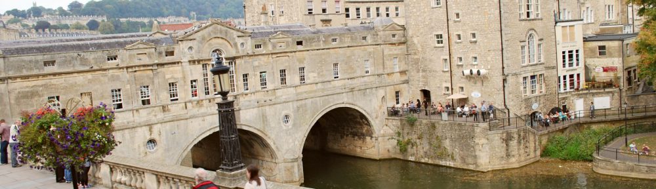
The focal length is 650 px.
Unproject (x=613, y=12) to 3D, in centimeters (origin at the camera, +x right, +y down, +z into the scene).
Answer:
(2431, -695, 5553)

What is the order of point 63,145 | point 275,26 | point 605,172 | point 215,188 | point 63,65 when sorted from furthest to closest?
point 275,26, point 605,172, point 63,65, point 63,145, point 215,188

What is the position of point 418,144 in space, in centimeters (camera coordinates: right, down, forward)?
(560, 305, 4025)

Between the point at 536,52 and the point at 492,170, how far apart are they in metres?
9.04

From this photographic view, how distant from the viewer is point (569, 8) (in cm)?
4591

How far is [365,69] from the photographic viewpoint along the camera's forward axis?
135 feet

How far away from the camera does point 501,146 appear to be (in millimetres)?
36594

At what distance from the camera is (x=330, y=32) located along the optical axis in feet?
135

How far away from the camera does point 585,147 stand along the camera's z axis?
37.2m

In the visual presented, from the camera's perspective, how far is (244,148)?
37844 millimetres

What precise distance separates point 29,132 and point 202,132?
61.0 ft

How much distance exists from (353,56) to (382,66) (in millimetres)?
2705

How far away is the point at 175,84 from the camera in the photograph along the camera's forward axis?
102 feet

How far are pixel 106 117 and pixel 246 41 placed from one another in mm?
19503

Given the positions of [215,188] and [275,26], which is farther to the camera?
[275,26]

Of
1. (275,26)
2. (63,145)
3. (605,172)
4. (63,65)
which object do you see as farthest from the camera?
(275,26)

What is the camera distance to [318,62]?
38.1 metres

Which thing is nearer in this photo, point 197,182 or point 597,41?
point 197,182

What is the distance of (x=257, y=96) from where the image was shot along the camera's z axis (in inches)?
1357

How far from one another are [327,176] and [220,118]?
2643cm

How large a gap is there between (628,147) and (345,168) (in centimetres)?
1614

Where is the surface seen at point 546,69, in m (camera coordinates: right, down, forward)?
(13.90, -1.57, 41.59)

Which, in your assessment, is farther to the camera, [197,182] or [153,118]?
[153,118]
